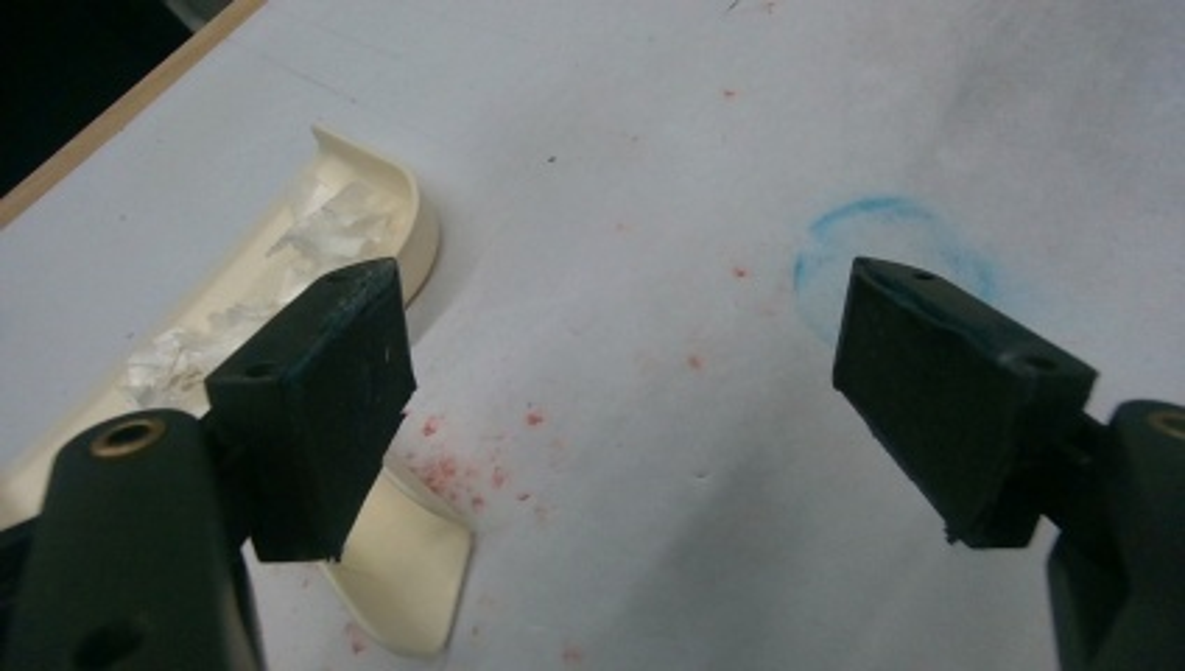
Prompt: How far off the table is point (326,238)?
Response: It's 21 millimetres up.

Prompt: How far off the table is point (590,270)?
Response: Its height is 0 millimetres.

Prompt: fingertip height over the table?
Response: The tips are 55 millimetres up.

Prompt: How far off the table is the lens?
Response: It's 143 millimetres up.

